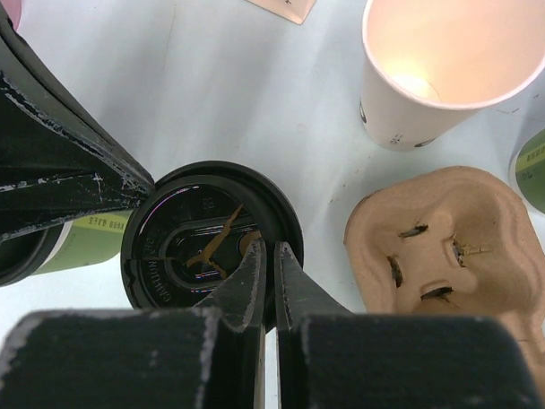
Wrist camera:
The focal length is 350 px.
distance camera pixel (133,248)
155 mm
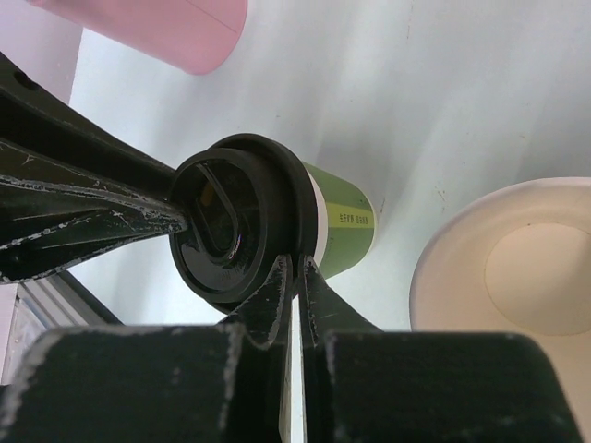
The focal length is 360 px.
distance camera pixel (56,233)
154 mm
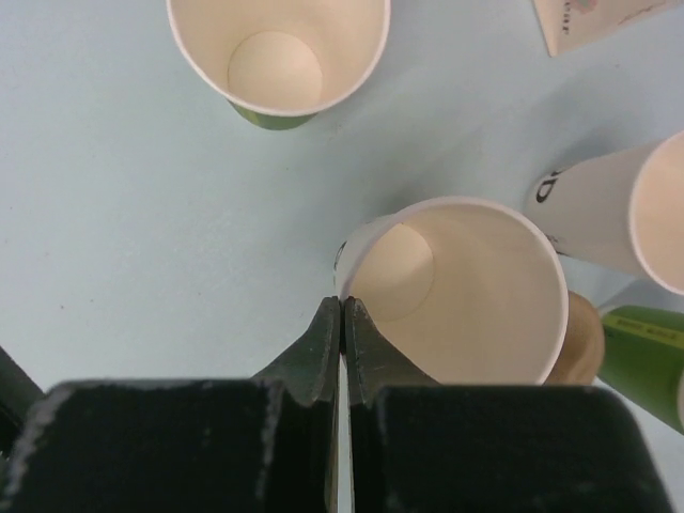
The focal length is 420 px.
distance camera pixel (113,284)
266 mm
